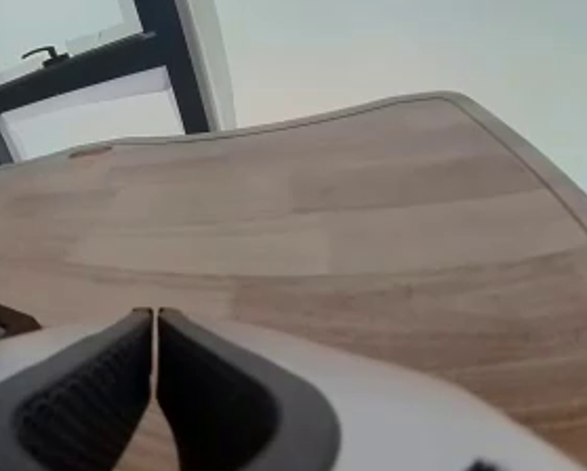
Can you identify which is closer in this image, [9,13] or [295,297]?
[295,297]

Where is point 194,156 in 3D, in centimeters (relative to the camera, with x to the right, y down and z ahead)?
(-14.3, -11.6, 45.3)

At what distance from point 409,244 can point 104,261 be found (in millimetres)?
272

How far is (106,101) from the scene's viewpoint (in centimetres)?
82.8

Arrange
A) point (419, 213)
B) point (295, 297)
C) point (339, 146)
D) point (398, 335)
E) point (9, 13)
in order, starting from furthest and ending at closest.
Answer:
point (9, 13) > point (339, 146) > point (419, 213) > point (295, 297) > point (398, 335)

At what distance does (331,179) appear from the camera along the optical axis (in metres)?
0.360

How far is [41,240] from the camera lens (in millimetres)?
306

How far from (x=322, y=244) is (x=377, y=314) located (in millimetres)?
78

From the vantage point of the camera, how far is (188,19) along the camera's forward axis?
65.9cm

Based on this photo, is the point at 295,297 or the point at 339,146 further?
the point at 339,146

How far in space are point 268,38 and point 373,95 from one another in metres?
0.335

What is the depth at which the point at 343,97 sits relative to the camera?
2.921 ft

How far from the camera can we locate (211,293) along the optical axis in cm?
24.7

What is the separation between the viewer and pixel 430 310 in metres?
0.225

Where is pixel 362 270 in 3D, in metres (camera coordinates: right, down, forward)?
(0.052, 0.026, 0.258)

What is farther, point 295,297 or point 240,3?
point 240,3

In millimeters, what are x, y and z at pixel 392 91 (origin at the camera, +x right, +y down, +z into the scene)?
(297, -380, 881)

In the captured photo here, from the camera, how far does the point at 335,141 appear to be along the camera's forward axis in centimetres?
43.0

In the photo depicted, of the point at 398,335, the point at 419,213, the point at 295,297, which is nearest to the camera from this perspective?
the point at 398,335

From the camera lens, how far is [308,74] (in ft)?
2.771

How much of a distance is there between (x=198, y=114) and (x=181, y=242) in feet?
2.096

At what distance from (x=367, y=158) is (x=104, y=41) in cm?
86.7

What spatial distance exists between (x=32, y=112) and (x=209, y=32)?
0.759 metres
